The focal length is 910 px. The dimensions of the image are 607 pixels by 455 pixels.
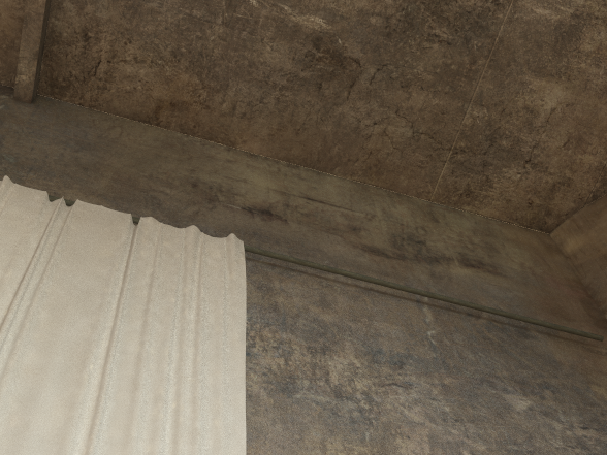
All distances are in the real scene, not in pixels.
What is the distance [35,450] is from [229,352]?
189cm

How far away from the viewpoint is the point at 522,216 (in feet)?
37.2

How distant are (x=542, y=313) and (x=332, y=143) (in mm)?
3209

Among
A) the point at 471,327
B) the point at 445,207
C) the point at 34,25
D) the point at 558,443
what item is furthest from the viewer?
the point at 445,207

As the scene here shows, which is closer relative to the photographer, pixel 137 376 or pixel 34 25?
pixel 137 376

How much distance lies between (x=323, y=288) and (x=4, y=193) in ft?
9.26

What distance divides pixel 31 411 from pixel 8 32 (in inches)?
242

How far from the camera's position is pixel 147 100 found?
34.5ft

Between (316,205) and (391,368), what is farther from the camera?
(316,205)

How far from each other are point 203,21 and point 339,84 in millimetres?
1623

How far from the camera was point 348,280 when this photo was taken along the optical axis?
333 inches

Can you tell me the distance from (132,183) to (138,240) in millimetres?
1544

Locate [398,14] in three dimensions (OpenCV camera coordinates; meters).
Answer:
(1.01, -2.23, 10.32)

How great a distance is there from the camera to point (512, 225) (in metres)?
11.3

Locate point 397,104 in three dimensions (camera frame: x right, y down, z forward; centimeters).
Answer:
(106, -135, 1071)

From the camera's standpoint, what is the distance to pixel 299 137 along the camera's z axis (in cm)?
1079

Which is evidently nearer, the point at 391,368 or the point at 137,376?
the point at 137,376

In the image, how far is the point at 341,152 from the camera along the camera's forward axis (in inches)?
429

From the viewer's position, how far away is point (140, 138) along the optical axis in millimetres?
10131

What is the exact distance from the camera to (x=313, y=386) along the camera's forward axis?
6579 millimetres

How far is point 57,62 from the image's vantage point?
1028 centimetres

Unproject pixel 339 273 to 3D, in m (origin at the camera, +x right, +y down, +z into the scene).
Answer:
(0.32, 0.42, 8.29)

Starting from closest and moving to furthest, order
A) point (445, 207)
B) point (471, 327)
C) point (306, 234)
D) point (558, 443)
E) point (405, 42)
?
point (558, 443), point (471, 327), point (306, 234), point (405, 42), point (445, 207)
